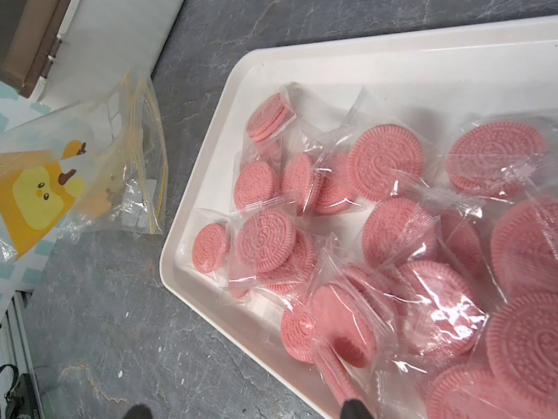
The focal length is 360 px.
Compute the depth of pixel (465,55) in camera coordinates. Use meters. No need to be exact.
0.24 m
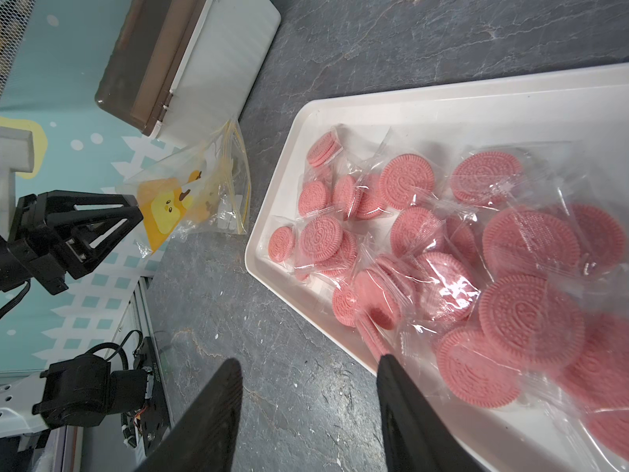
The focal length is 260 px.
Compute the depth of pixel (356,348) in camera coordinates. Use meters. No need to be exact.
0.23 m
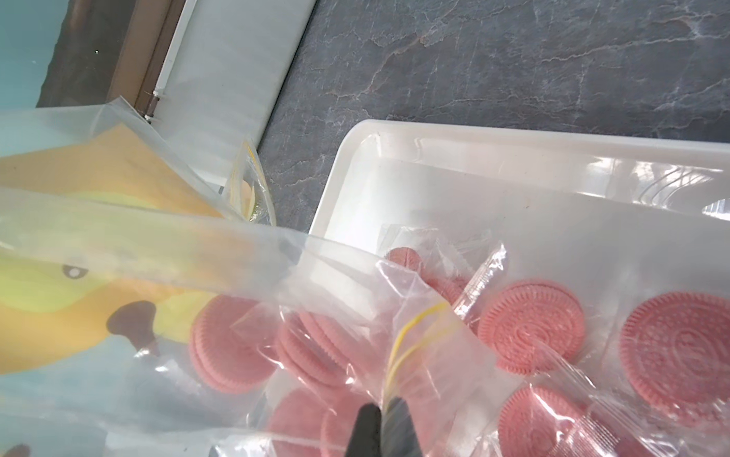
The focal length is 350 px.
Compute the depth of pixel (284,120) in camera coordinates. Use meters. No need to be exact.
0.46 m
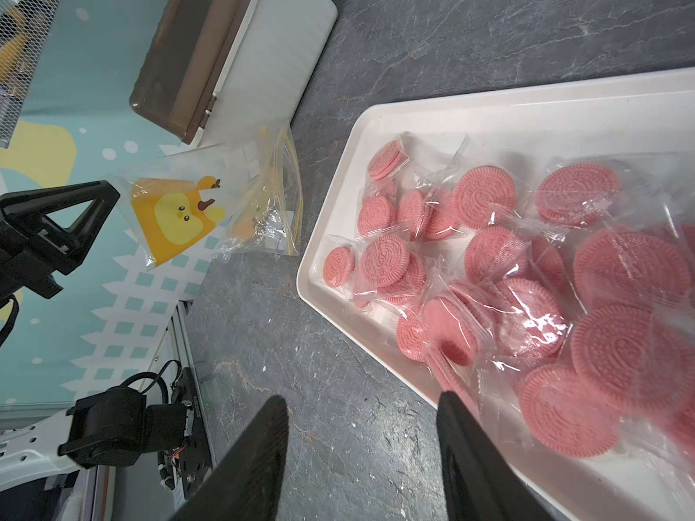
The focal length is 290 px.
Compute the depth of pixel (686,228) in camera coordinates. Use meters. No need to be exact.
0.14 m
